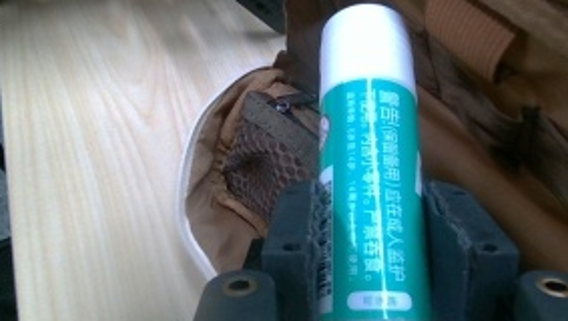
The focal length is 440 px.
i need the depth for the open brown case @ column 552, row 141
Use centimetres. Approx. 11.7 cm
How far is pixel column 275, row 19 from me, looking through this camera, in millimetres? Approx. 254 mm
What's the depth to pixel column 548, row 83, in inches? Approx. 4.1 in
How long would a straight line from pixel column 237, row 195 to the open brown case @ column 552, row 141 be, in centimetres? Approx. 11.9 cm
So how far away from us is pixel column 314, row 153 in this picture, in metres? Approx. 0.149 m
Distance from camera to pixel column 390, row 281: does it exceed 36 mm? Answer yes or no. Yes
